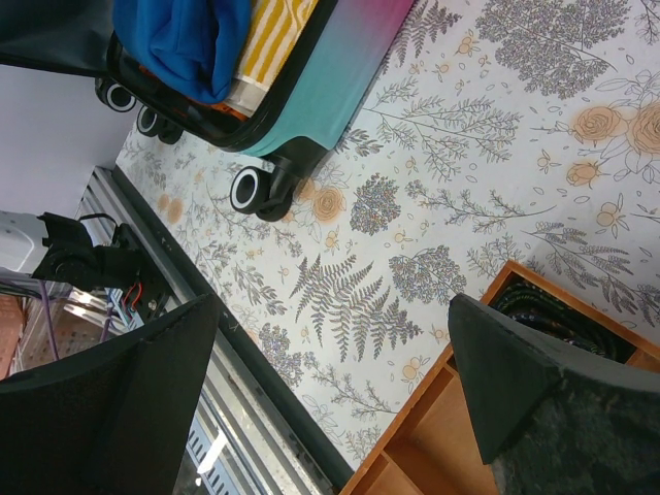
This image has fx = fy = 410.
the spot at pixel (136, 66) depth value: 57.3 centimetres
camera-to-spot at pixel (204, 47) distance: 39.5 centimetres
distance camera to the spot at pixel (110, 457): 8.0 centimetres
estimated depth of the spot at pixel (444, 76): 38.3 centimetres
the spot at pixel (504, 224) ↔ the spot at pixel (444, 76) distance: 15.8 centimetres
